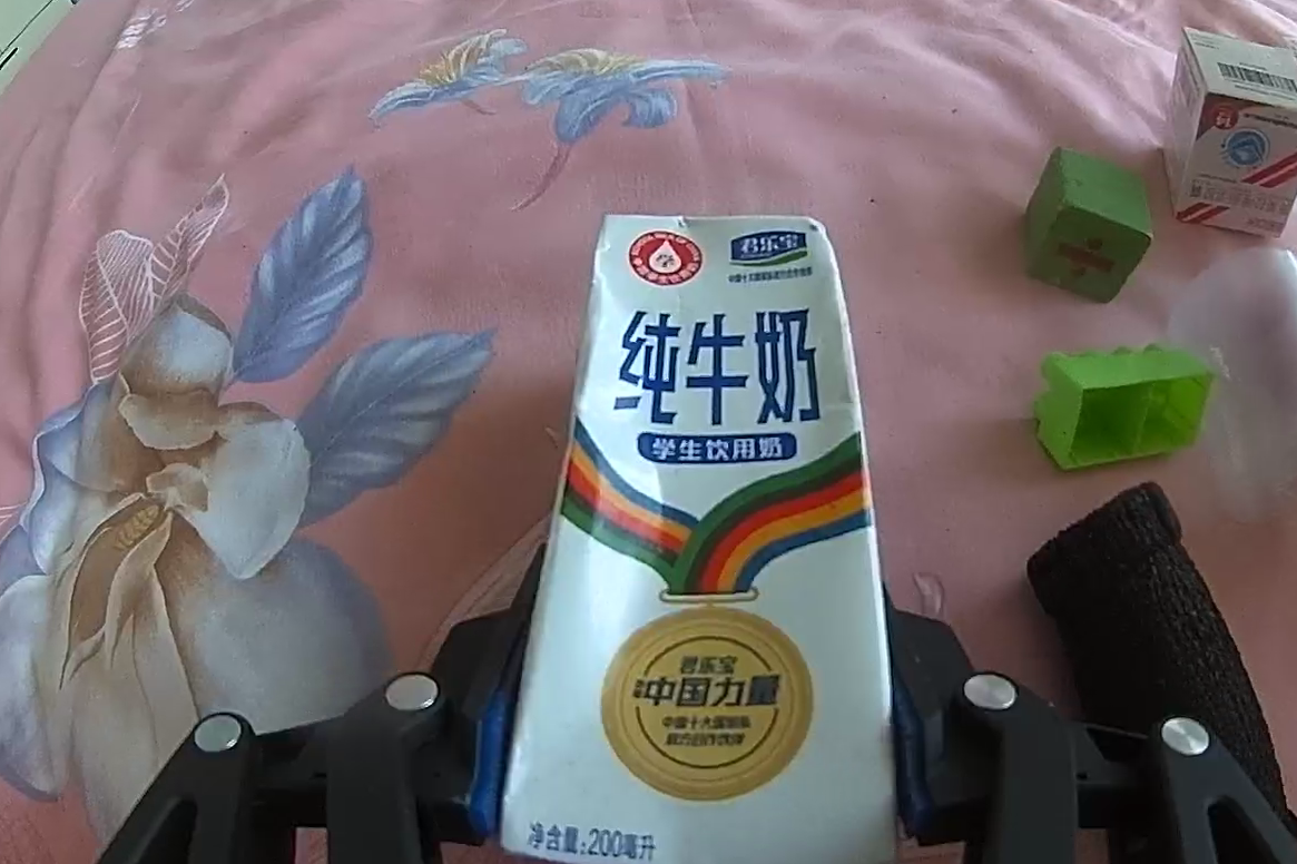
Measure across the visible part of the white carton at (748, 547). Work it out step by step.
True size ≈ 4.6 cm
Endpoints: (549, 546), (875, 548)
Size in the image = sqrt((875 - 549)^2 + (548 - 546)^2) = 326 px
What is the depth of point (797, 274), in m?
0.126
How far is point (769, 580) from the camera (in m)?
0.091
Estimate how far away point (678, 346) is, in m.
0.117
